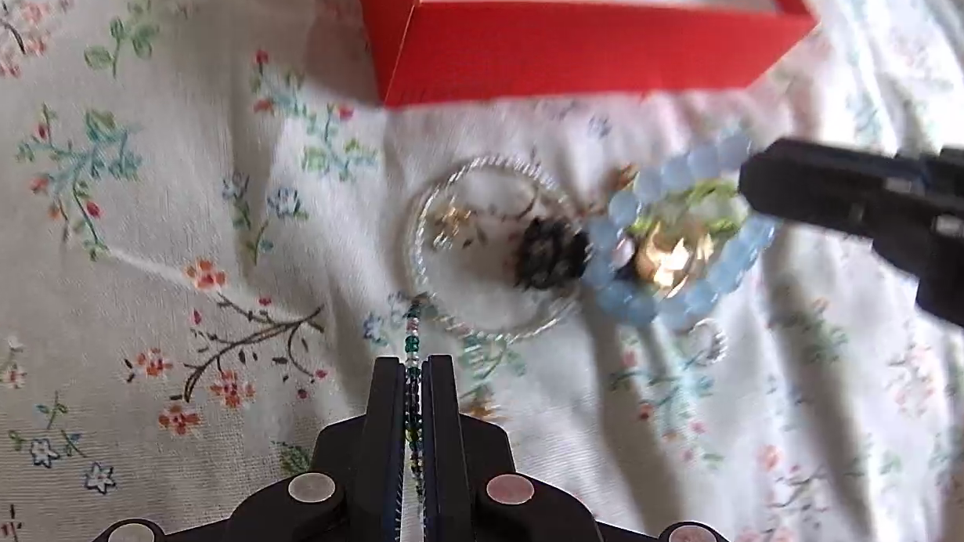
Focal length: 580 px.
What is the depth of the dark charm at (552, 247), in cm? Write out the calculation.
Physical size ≈ 2.3 cm
Opposite edges: (551, 288), (554, 218)
Size in the image = √((554 − 551)² + (288 − 218)²) = 70 px
Distance from the camera = focal length × physical size ÷ size in the image = 580 × 2.3 ÷ 70 = 19.1 cm
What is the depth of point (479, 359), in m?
0.17
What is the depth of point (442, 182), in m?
0.19
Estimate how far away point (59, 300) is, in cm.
14.9
